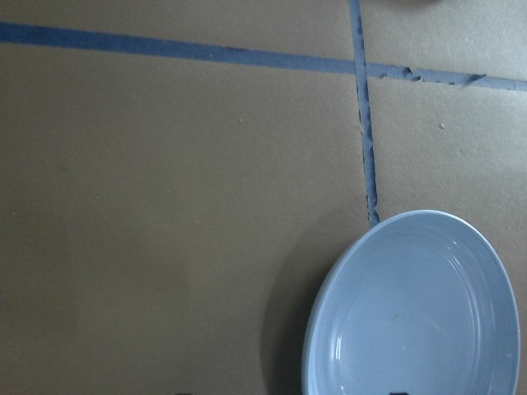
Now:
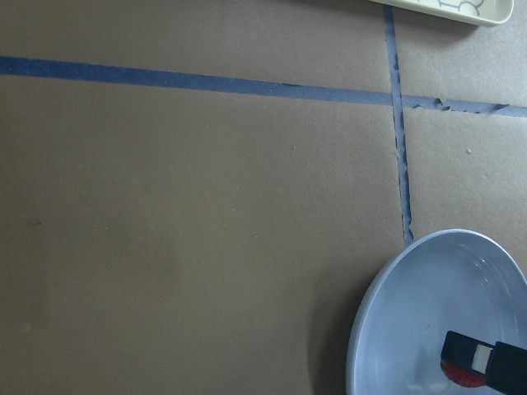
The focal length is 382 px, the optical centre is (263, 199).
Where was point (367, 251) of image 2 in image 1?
[327, 235]
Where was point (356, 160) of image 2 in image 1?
[313, 134]
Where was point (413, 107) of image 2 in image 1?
[379, 76]
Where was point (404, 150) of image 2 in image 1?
[369, 124]
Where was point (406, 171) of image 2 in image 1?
[371, 147]
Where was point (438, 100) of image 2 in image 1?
[407, 69]
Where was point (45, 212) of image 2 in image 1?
out of view
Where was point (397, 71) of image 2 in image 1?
[360, 35]
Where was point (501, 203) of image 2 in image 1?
[477, 182]
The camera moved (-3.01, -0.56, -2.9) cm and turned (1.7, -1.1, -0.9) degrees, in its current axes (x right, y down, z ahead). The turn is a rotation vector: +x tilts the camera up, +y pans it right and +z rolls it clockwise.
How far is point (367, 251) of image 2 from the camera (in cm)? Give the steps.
Match in image 1: (327, 235)
Lens distortion: small
Corrected for the turn = (327, 235) rotated by (-1.7, 1.1, 0.9) degrees = (334, 248)
Parallax in x = 334 − 367 = -33 px
Pixels from centre = 334 − 263 = 71 px
Depth = (focal length × move right − pixels from centre × move ahead) / parallax = (382 × (-3.01) − 71 × (-2.9)) / (-33) = (-1149.82 − (-205.9)) / (-33) = -943.92 / (-33) = 28.6 cm
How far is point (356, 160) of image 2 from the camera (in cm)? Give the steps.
Match in image 1: (313, 134)
Lens distortion: small
Corrected for the turn = (313, 134) rotated by (-1.7, 1.1, 0.9) degrees = (321, 146)
Parallax in x = 321 − 356 = -35 px
Pixels from centre = 321 − 263 = 58 px
Depth = (focal length × move right − pixels from centre × move ahead) / parallax = (382 × (-3.01) − 58 × (-2.9)) / (-35) = (-1149.82 − (-168.2)) / (-35) = -981.62 / (-35) = 28.0 cm
